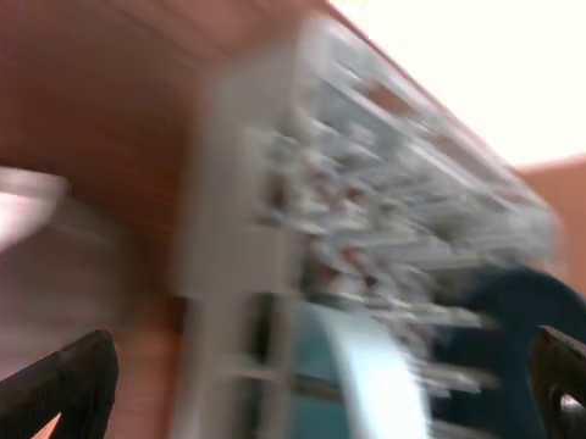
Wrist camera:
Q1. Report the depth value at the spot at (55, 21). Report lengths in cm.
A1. Roughly 23.3 cm from the viewpoint.

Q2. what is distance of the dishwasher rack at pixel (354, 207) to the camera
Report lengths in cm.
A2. 35.9 cm.

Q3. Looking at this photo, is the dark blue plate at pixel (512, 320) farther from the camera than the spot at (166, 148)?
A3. yes

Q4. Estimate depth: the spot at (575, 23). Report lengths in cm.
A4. 37.8 cm or so.

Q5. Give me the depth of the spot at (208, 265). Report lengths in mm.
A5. Approximately 245 mm.

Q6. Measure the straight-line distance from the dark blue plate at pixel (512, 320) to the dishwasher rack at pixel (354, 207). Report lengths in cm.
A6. Roughly 17.6 cm.

